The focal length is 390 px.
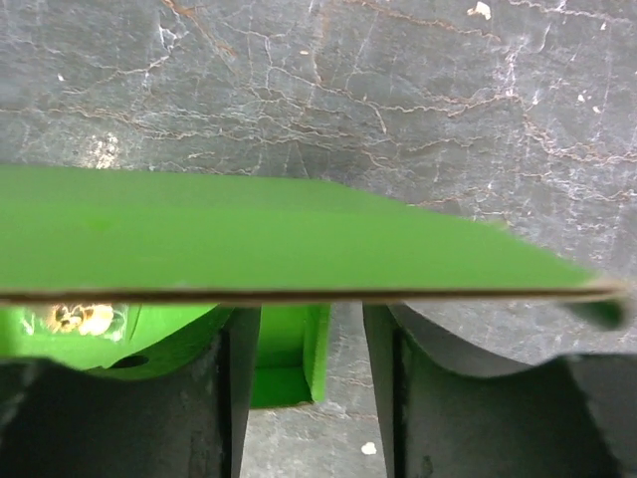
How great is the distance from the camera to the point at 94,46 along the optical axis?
0.13m

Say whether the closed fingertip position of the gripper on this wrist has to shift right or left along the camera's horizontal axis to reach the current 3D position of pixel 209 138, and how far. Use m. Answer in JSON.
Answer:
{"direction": "left", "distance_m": 0.038}

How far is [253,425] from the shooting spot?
16.8 cm

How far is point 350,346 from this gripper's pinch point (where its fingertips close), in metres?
0.04

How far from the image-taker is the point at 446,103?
16.6cm

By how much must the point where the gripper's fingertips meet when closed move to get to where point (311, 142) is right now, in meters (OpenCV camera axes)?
(0.000, -0.057, 0.006)

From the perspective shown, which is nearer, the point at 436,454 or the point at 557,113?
the point at 436,454

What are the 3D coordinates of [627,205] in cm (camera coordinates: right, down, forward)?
(15.9, -1.7, 19.6)

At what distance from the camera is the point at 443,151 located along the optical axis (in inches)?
6.65

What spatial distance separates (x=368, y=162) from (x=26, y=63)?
0.13 metres

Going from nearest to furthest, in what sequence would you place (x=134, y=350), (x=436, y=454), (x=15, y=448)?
(x=15, y=448), (x=436, y=454), (x=134, y=350)

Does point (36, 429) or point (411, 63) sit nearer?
point (36, 429)

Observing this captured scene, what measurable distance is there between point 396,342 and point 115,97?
0.413 ft

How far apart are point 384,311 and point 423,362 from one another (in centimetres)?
3.9

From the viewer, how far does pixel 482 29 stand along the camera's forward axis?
6.47 inches

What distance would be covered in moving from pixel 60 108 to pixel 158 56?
3.9cm

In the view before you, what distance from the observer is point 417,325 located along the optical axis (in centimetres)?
9.7

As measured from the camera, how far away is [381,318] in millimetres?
113

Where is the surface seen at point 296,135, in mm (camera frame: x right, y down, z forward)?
(-8, -41, 154)

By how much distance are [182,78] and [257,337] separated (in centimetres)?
9.8

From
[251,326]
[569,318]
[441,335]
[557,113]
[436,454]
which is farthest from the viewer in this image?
[569,318]

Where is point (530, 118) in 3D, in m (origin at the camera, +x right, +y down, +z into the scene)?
(0.097, -0.055, 0.176)

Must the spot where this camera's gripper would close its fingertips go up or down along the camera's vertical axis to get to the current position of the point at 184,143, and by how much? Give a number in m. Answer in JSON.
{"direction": "up", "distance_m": 0.054}

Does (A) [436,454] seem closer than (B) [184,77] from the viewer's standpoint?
Yes

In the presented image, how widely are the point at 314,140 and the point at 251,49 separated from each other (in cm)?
4.1

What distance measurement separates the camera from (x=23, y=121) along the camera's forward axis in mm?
132

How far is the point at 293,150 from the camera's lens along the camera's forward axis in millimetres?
154
